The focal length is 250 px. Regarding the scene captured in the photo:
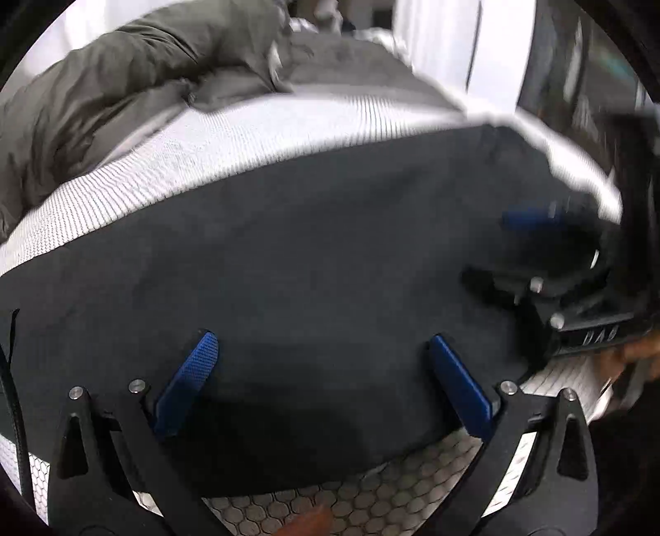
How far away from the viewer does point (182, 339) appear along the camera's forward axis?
0.146 m

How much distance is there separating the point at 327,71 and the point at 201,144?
41.7 cm

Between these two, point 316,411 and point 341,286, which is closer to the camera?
point 316,411

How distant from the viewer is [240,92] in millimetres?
472

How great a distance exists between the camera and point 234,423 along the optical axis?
0.118 m

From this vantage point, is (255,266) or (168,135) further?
(168,135)

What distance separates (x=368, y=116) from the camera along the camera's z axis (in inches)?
18.49

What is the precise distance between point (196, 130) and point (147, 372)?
18.33 inches

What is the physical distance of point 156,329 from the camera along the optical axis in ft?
0.485

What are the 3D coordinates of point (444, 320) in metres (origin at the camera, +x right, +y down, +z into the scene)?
(0.083, 0.038, 0.158)

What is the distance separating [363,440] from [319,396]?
0.120ft

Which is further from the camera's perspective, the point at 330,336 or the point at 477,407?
the point at 330,336

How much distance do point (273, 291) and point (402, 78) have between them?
0.747m

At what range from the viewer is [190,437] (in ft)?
0.353

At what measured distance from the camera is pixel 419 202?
222 mm

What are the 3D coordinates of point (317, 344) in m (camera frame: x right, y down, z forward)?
(-0.003, 0.048, 0.149)

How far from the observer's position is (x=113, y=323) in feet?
0.477

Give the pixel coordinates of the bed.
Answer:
(288, 135)
